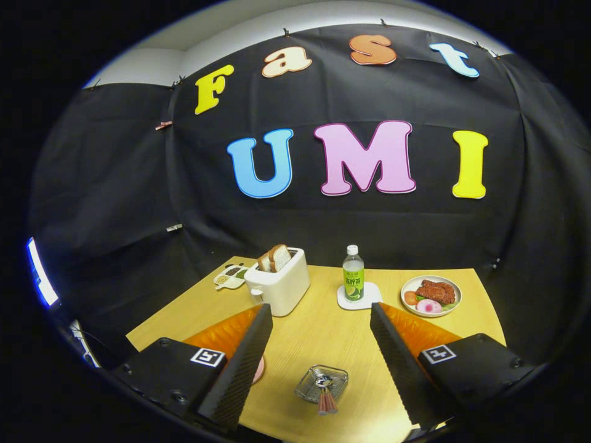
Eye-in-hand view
### is the wooden table located at 317,335 more distant from the lens than the green-labelled bottle located at 353,277
No

### Range to the white toaster located at 279,283? Use millimeters. Leave out the unit.
517

### distance from the wooden table located at 317,335 to the small tray located at 228,277? Use millimeters. Leave out the unit.
503

